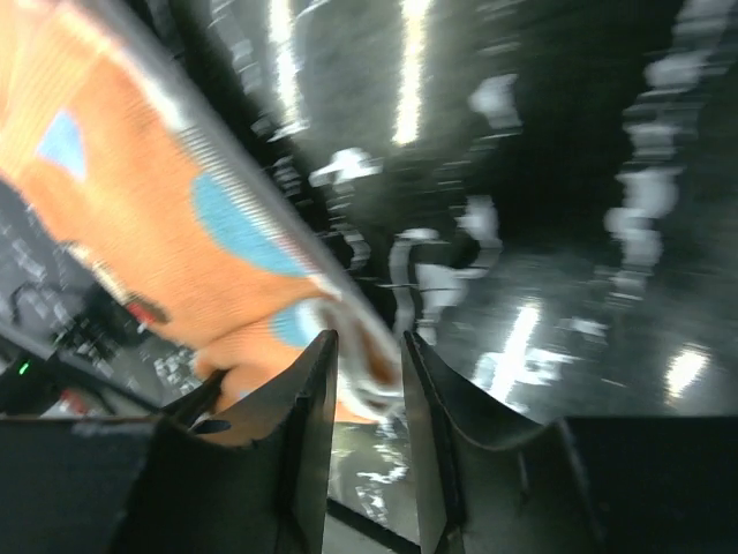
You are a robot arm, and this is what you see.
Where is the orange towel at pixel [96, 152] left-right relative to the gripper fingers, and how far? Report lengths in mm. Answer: 98 mm left
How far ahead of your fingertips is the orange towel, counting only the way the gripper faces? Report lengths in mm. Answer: about 58 mm
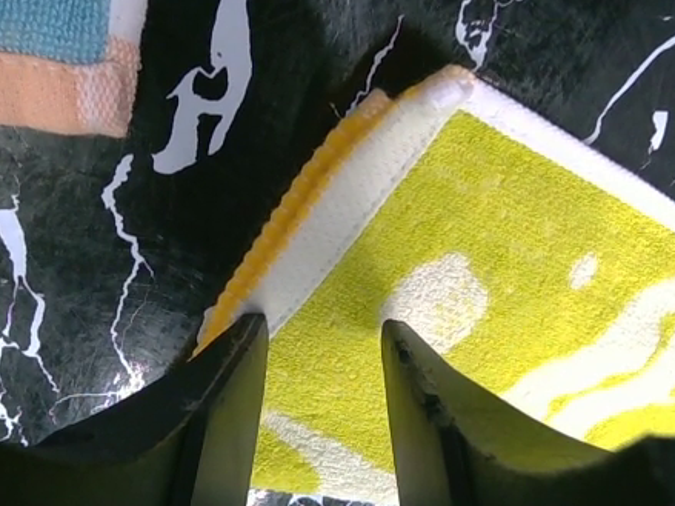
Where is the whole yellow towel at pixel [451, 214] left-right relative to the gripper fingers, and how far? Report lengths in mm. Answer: 31 mm right
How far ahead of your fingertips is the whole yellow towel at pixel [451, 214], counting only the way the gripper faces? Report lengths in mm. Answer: about 20 mm
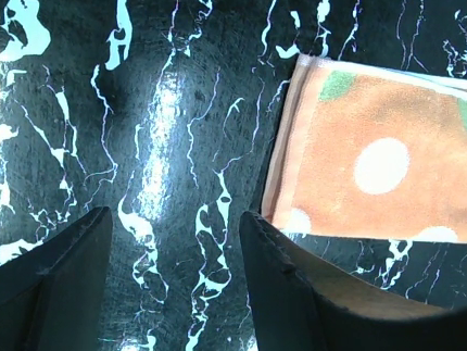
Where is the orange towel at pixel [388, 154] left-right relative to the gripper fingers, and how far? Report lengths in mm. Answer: 151 mm right
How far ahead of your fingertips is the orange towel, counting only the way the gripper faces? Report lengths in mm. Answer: about 123 mm
